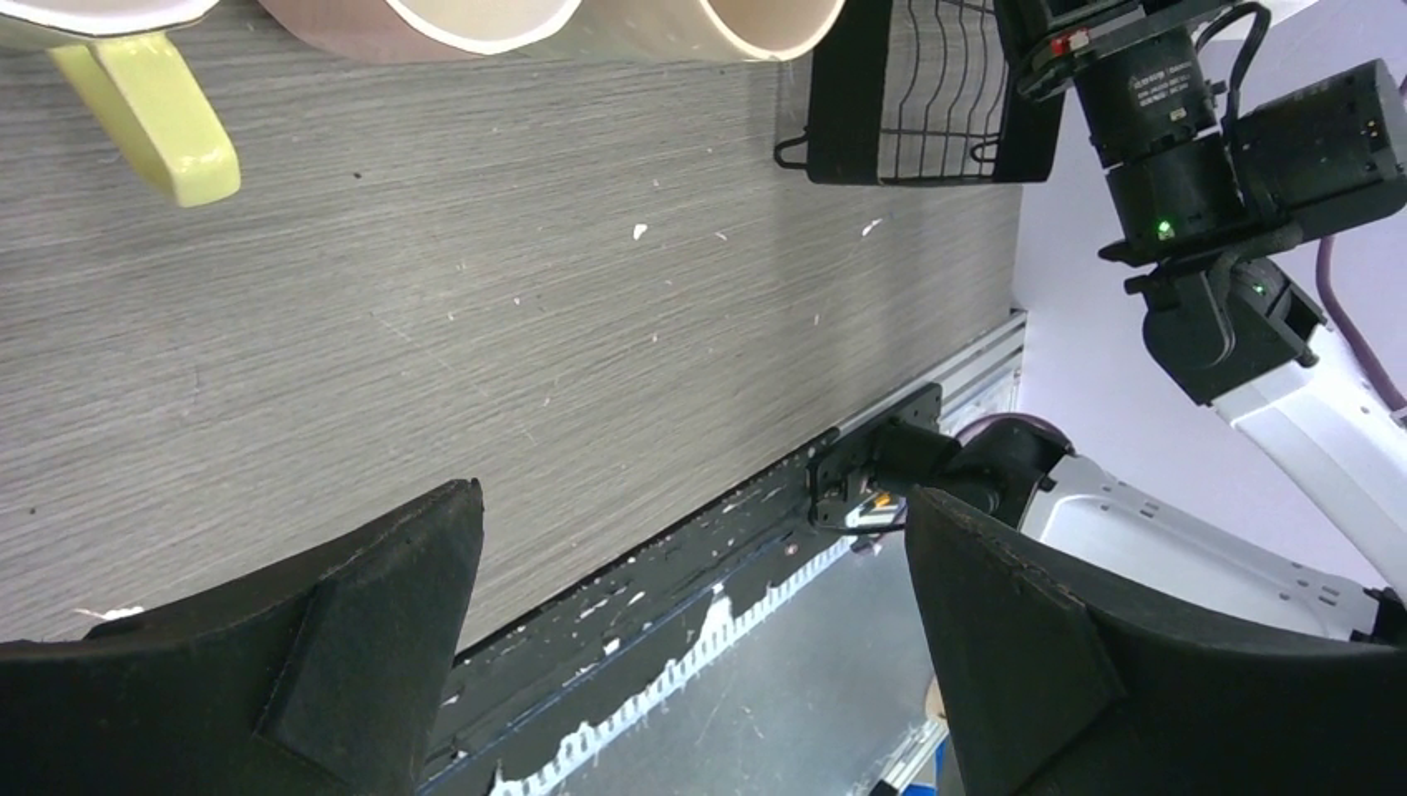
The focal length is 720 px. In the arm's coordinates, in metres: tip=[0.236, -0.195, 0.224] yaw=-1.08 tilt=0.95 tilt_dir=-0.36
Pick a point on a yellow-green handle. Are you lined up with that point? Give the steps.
Yellow-green handle: pixel (130, 75)
Spot straight below the gripper: (321, 339)
Error right in the picture ≈ -0.062 m
Error up in the picture ≈ 0.084 m
Picture right, in the arm's axes = (cos(yaw), sin(yaw)) = (cos(-1.08), sin(-1.08)) = (0.471, -0.882)
Picture up, in the arm's axes = (-sin(yaw), cos(yaw)) = (0.882, 0.471)
Move = error right × picture right + error up × picture up = -0.062 × (0.471, -0.882) + 0.084 × (0.882, 0.471) = (0.045, 0.094) m
Target = tip + move = (0.236, -0.195) + (0.045, 0.094) = (0.281, -0.101) m
Distance to move = √(0.045² + 0.094²) = 0.104 m
Lined up (within 0.02 m)? 0.104 ≥ 0.02, so no
